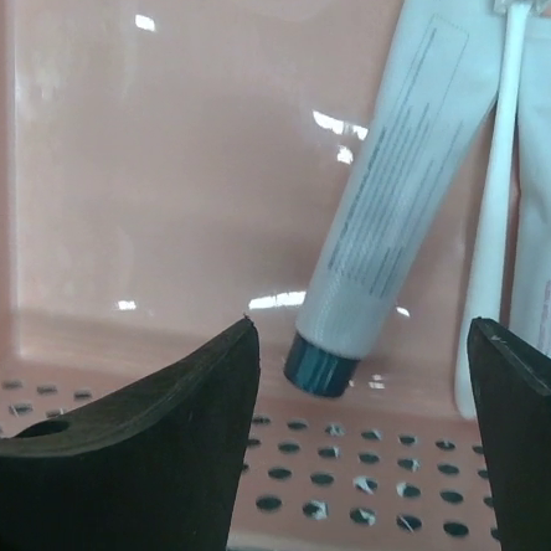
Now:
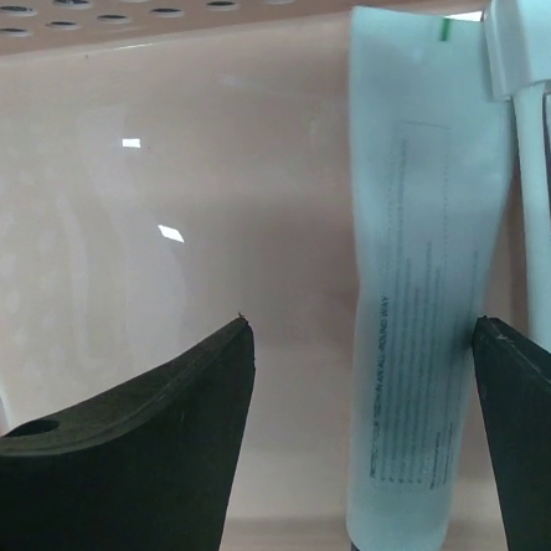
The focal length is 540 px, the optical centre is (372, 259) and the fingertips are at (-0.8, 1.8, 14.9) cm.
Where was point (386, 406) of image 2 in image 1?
[358, 213]
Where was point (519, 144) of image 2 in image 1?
[505, 47]
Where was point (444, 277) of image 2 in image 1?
[432, 127]
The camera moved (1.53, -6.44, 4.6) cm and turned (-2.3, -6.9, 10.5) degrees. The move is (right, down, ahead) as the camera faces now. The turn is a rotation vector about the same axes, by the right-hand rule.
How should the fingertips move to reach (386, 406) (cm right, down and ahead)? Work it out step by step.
Same point in image 1: (358, 213)
Lens distortion: small
Corrected for the turn = (358, 213) rotated by (2.3, 6.9, -10.5) degrees = (413, 188)
Parallax in y = 188 − 406 = -218 px
Pixels from centre = 188 − 259 = -71 px
Depth = (focal length × move down − pixels from centre × move ahead) ÷ parallax = (540 × (-6.44) − (-71) × 4.6) ÷ (-218) = (-3477.6 − (-326.6)) ÷ (-218) = -3151 ÷ (-218) = 14.5 cm
Right of the camera = (x − centre x) × depth ÷ focal length = (386 − 372) × 14.5 ÷ 540 = 0.4 cm
Down from the camera = (y − centre y) × depth ÷ focal length = (406 − 259) × 14.5 ÷ 540 = 3.9 cm
Offset = (right, down, depth) − fingertips = (0.4, 3.9, 14.5) − (-0.8, 1.8, 14.9) = (1.2, 2.1, -0.4) cm
Would closing now pinch that exact spot? yes
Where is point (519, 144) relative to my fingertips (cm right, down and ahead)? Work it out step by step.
Same point in image 1: (505, 47)
Lens distortion: small
Corrected for the turn = (505, 47) rotated by (2.3, 6.9, -10.5) degrees = (533, -14)
Parallax in y = -14 − 144 = -158 px
Pixels from centre = -14 − 259 = -273 px
Depth = (focal length × move down − pixels from centre × move ahead) ÷ parallax = (540 × (-6.44) − (-273) × 4.6) ÷ (-158) = (-3477.6 − (-1255.8)) ÷ (-158) = -2221.8 ÷ (-158) = 14.1 cm
Right of the camera = (x − centre x) × depth ÷ focal length = (519 − 372) × 14.1 ÷ 540 = 3.8 cm
Down from the camera = (y − centre y) × depth ÷ focal length = (144 − 259) × 14.1 ÷ 540 = -3.0 cm
Offset = (right, down, depth) − fingertips = (3.8, -3.0, 14.1) − (-0.8, 1.8, 14.9) = (4.6, -4.8, -0.8) cm
Would closing now pinch that exact spot? no
